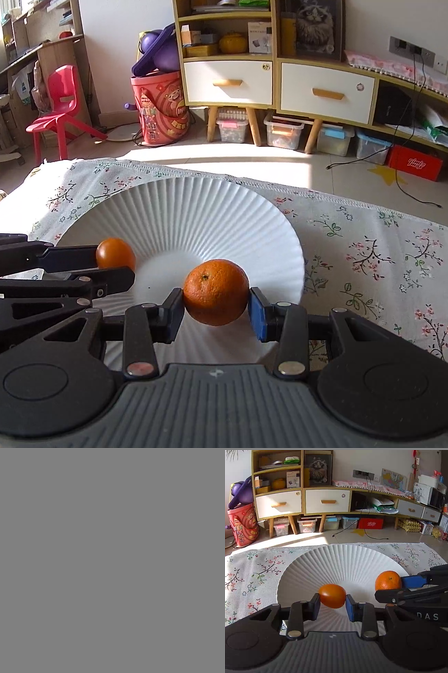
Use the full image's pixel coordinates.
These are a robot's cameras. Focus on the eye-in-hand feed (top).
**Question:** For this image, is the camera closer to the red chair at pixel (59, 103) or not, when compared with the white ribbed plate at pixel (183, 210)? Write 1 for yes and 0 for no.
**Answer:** 0

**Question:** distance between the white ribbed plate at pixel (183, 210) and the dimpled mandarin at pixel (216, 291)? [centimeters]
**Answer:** Approx. 13.6 centimeters.

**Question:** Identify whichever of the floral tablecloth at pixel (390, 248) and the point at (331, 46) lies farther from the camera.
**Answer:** The point at (331, 46).

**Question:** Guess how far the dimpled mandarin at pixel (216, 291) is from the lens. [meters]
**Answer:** Approx. 0.123 meters.

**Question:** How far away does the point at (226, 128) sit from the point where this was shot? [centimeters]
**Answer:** Approx. 108.0 centimeters.

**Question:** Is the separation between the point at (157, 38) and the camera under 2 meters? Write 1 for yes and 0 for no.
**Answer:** 1

